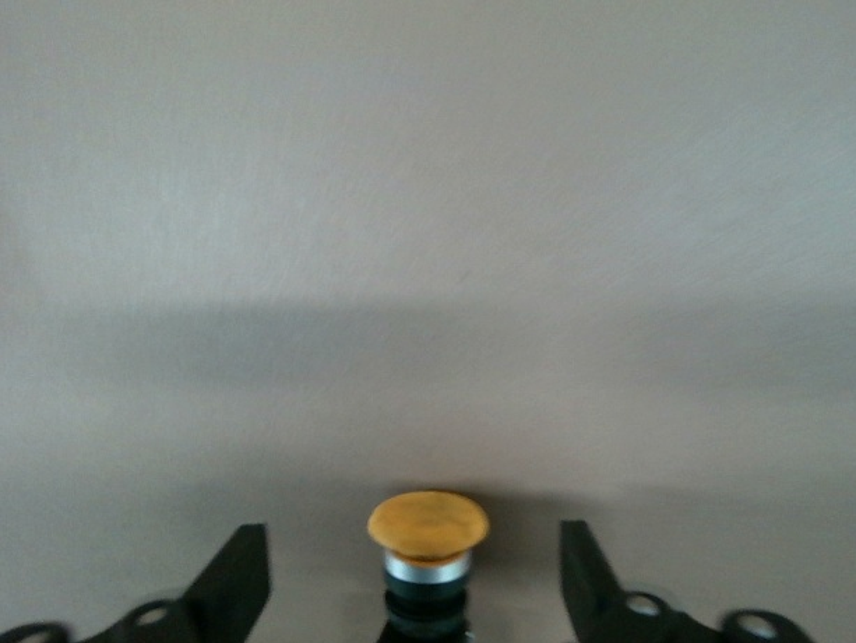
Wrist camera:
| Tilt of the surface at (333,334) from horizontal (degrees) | 0 |
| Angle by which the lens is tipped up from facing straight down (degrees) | 13 |
